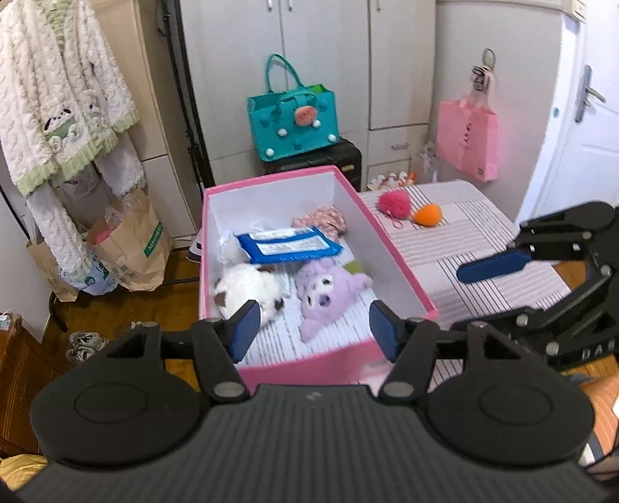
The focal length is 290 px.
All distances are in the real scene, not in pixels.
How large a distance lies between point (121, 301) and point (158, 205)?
0.529 metres

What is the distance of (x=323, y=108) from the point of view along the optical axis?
922 millimetres

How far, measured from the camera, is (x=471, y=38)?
824 millimetres

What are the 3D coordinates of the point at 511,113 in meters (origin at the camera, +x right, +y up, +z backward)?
(0.711, 0.447, -0.779)

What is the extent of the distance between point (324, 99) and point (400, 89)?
471 millimetres

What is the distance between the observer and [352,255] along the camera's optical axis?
17.55 inches

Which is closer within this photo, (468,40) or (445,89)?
(468,40)

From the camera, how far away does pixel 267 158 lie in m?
0.973

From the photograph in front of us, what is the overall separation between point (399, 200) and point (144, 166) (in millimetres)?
1105

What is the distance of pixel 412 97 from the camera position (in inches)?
46.25

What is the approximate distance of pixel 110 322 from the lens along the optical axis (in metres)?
1.108

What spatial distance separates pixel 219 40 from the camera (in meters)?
0.798

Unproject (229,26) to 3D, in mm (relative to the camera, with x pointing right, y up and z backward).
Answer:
(-287, 739, -772)

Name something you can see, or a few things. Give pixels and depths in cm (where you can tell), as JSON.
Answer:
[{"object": "pink fluffy ball", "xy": [394, 202], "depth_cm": 50.5}, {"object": "blue wipes packet", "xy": [288, 243], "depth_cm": 38.6}, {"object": "purple plush", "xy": [325, 290], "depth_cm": 34.0}, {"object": "pink bag", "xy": [468, 139], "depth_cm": 97.4}, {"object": "robe", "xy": [57, 96]}, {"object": "striped table", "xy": [483, 232], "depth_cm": 48.2}]

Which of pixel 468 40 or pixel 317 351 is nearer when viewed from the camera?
pixel 317 351

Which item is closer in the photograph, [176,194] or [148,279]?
[148,279]

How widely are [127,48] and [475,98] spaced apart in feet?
4.488

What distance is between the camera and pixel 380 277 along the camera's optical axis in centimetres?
35.8
